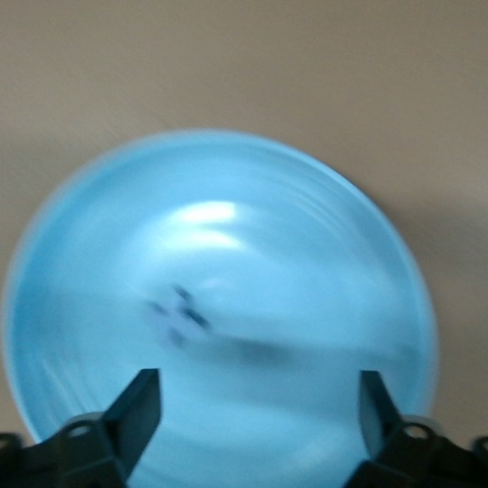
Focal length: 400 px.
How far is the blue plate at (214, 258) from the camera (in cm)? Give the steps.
True size ≈ 19.3 cm
Edges: (3, 309), (430, 309)
Size in the image = 430 - 3 = 427 px
Depth = focal length * true size / size in the image = 400 * 19.3 / 427 = 18.1 cm
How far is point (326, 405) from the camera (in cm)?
19.8
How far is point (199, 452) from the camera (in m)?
0.207
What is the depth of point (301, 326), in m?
0.196
